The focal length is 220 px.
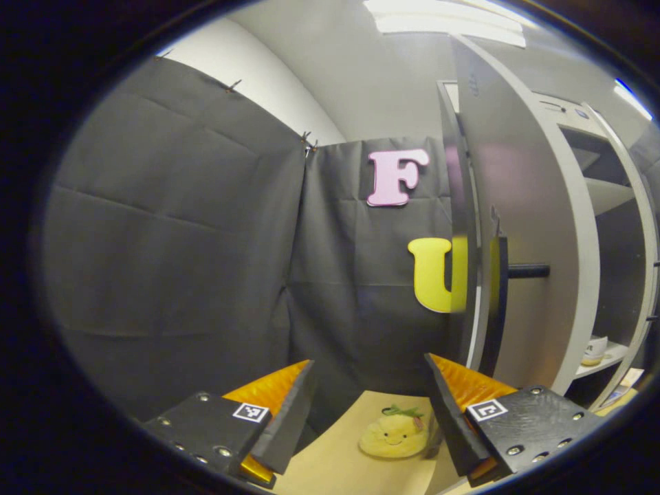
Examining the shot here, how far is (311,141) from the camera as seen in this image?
122.6cm

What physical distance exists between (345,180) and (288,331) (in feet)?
2.737

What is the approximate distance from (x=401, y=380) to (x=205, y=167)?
1.163 metres

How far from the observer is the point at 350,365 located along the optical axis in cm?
79.5

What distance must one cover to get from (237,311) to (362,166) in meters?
0.925

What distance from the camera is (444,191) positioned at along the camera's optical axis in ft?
2.777

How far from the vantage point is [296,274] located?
958 millimetres

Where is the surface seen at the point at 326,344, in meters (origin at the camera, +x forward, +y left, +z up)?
(0.845, 0.027, -0.462)

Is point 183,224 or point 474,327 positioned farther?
point 183,224

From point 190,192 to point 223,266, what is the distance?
0.987ft

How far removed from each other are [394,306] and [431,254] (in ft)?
0.889

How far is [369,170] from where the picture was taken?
100.7 cm

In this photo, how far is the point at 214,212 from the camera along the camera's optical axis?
67.4 cm

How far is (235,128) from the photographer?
72.3 cm

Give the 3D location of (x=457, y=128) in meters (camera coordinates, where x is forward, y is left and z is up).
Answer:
(0.316, -0.234, 0.268)

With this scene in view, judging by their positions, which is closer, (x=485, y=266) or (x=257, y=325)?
(x=485, y=266)

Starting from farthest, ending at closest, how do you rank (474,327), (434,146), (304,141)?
1. (304,141)
2. (434,146)
3. (474,327)

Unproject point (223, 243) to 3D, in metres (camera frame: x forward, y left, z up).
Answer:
(0.700, 0.370, 0.019)

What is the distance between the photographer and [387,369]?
0.741 meters

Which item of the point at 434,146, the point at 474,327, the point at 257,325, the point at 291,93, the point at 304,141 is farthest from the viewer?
the point at 291,93

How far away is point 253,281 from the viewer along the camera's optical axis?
0.784 metres

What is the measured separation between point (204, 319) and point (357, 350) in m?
0.596
